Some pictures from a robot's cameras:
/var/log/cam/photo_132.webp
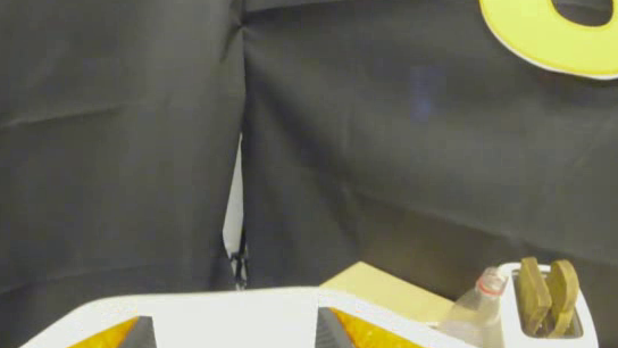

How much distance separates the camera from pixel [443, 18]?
I'd estimate 0.440 meters.
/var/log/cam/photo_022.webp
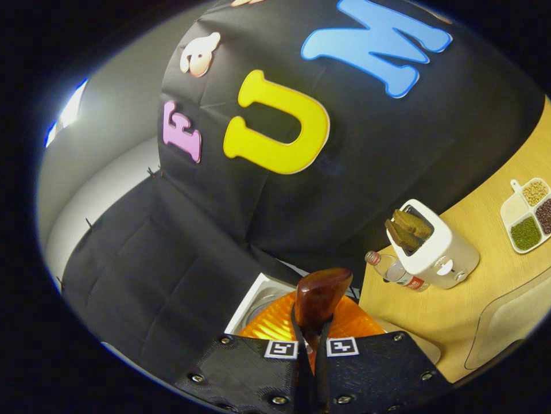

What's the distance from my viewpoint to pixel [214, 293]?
Looks like 0.802 meters.
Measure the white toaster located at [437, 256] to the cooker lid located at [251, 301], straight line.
Estimated: 0.378 meters.
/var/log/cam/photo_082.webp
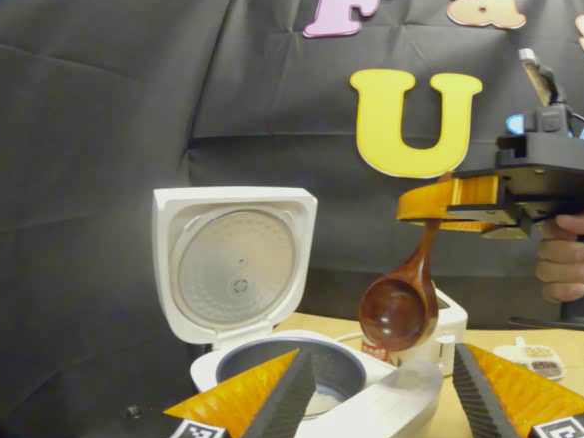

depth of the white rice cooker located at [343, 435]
Its depth is about 0.240 meters.
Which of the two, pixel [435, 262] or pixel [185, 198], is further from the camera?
It would be pixel [435, 262].
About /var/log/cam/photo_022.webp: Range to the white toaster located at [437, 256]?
I'd estimate 0.211 meters.
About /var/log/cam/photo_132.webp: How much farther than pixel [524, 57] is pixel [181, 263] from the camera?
Roughly 0.227 meters.
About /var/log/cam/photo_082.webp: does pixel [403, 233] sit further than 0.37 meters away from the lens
Yes
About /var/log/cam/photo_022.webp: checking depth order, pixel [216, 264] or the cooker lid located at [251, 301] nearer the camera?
The cooker lid located at [251, 301], I think.
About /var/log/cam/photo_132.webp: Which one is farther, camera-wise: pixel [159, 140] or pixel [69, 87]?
pixel [159, 140]
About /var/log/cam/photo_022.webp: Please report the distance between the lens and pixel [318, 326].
0.084 meters from the camera.
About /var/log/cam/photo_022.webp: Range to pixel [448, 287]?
Roughly 0.236 meters from the viewpoint.
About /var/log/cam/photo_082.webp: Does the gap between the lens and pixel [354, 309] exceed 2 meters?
No
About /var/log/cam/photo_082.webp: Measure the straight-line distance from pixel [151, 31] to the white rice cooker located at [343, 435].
Just about 1.076 meters.
